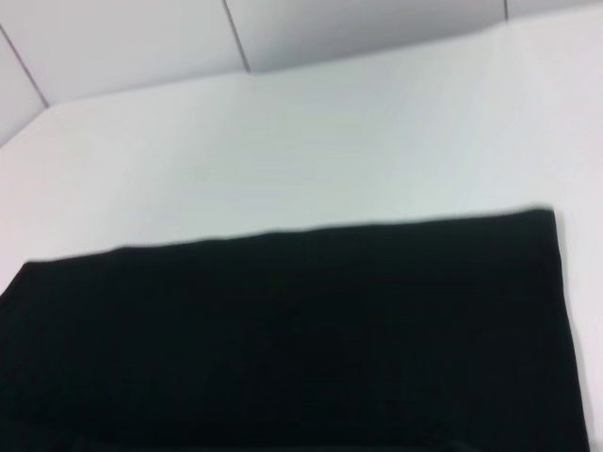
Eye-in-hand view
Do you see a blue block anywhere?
No
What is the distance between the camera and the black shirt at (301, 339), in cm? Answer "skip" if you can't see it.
43.1 cm
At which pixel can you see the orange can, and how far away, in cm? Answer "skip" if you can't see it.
skip
